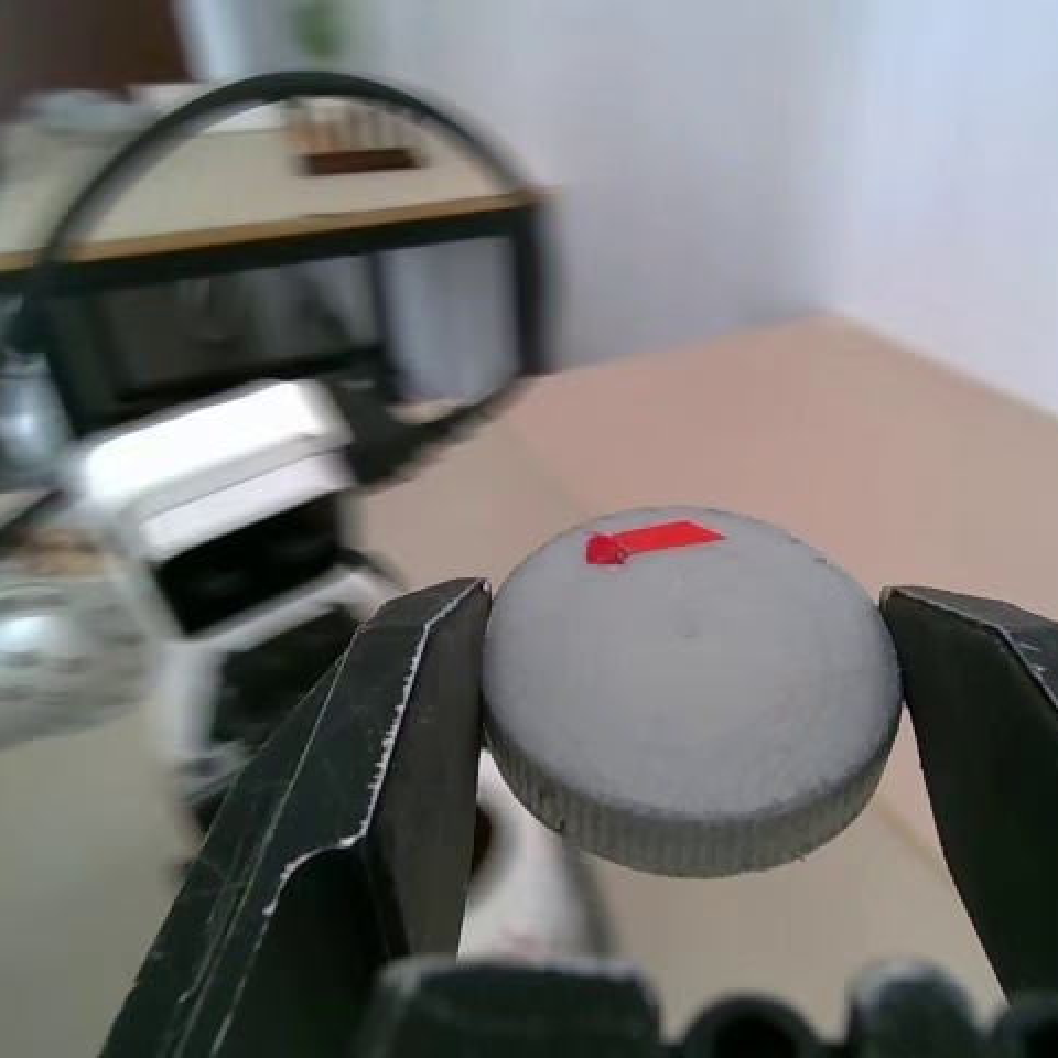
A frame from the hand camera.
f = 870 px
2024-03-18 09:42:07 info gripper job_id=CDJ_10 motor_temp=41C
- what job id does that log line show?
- it's CDJ_10
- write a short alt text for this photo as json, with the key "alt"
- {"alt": "a round grey disc with ridged sides held between two black gripper jaws, with a blurry room behind"}
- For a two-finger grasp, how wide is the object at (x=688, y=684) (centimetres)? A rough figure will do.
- 4 centimeters
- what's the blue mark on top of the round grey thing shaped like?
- it's red, not blue, and it's a strip with a blob at one end
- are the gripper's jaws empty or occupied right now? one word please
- occupied
